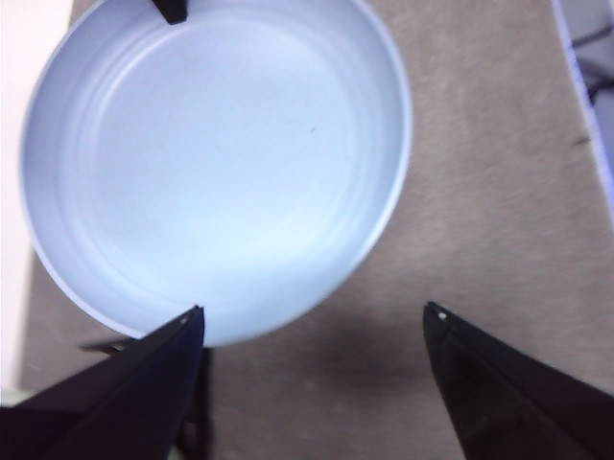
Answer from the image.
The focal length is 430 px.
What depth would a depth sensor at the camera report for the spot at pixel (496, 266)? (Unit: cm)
Approximately 31.0 centimeters.

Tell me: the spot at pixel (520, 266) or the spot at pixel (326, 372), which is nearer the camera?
The spot at pixel (520, 266).

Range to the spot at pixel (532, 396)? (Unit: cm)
Approximately 8.0 centimeters.

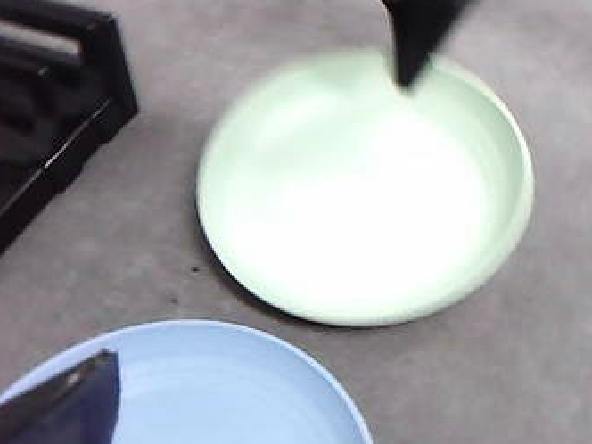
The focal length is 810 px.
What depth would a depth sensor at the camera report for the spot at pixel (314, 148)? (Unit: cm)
Approximately 55.6 centimeters.

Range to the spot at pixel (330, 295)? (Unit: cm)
Approximately 47.1 centimeters.

